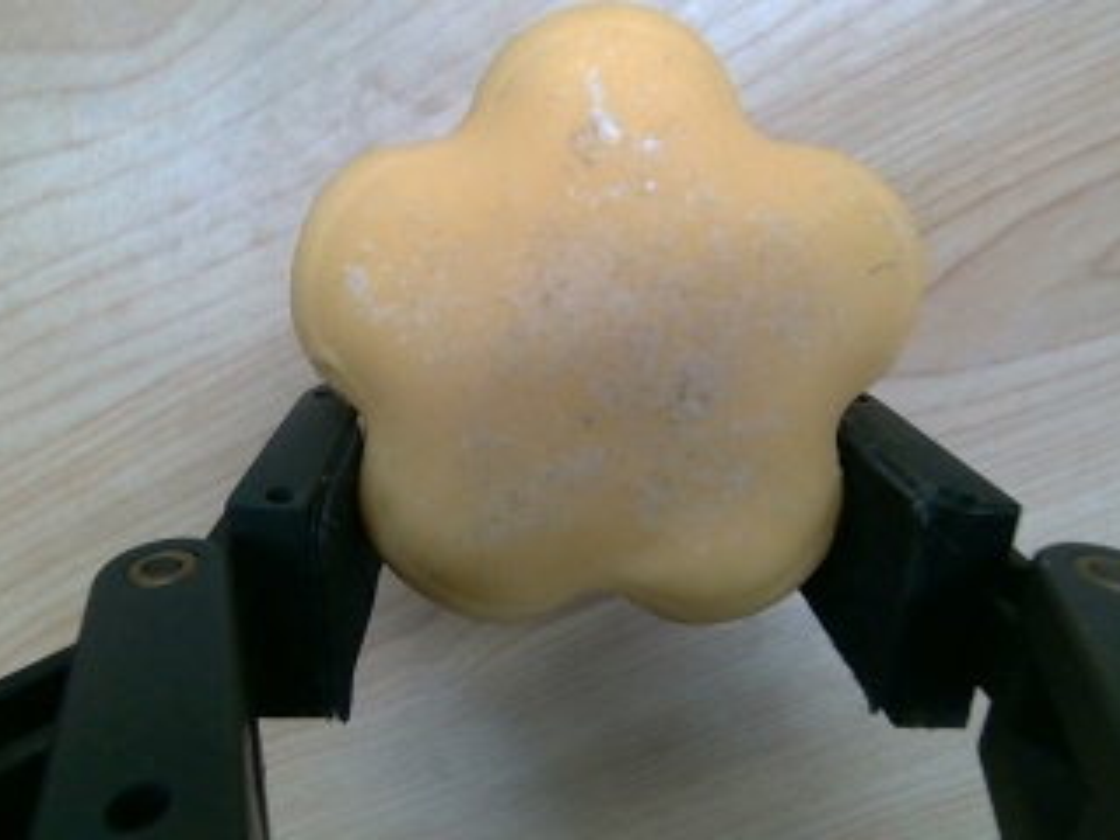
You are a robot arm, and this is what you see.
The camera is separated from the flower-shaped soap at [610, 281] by 72 mm.
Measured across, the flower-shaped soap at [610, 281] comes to 63 mm.
